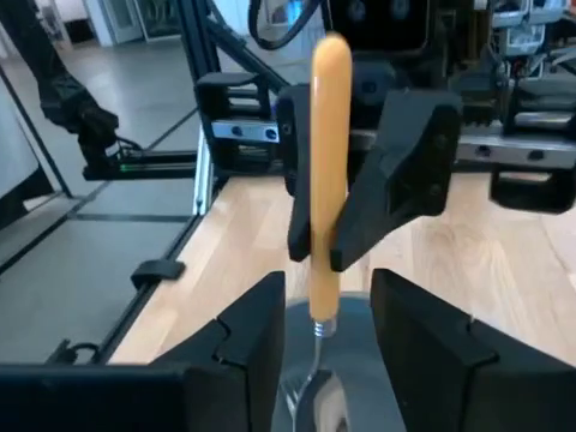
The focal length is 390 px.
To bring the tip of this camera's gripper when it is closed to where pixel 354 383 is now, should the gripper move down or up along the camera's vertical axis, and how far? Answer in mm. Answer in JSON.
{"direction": "down", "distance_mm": 115}

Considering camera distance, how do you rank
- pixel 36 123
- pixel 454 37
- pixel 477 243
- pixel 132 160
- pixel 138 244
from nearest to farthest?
pixel 454 37 < pixel 477 243 < pixel 132 160 < pixel 138 244 < pixel 36 123

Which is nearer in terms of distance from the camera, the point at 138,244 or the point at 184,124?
the point at 138,244

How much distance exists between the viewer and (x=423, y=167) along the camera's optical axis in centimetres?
14.7

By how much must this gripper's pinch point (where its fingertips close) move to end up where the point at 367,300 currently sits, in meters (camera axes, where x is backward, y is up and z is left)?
(-0.200, -0.048, -0.053)

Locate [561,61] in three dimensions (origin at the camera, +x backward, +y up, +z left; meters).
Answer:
(-3.801, 1.525, -2.701)

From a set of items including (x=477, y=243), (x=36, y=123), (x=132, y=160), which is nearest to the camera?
(x=477, y=243)

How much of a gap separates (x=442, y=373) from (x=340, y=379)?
0.890 ft

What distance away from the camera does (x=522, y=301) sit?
0.36 meters

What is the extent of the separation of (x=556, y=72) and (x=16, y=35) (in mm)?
4279

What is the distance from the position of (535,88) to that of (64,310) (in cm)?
214.3

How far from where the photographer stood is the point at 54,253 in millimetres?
2310

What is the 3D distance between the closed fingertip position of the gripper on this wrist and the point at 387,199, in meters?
0.05

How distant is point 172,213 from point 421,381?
259.3 centimetres

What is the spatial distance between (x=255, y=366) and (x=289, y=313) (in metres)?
0.25

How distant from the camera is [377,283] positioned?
10.0 cm

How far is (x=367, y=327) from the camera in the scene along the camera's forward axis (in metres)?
0.32

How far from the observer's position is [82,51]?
5.35 m

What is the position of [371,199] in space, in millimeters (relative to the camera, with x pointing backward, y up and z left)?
(-134, 6, -29)

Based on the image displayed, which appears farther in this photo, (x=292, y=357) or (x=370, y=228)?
(x=292, y=357)

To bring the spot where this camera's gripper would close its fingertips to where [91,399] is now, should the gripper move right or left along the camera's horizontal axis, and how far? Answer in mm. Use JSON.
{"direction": "left", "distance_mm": 29}

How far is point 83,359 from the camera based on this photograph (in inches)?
14.69

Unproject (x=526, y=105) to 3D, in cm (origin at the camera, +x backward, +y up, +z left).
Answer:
(-14.9, 4.3, -9.2)

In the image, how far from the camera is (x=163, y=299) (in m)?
0.43

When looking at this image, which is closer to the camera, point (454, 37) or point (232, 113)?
point (454, 37)

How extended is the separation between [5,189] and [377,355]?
2843 millimetres

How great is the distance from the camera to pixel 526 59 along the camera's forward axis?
78.24 inches
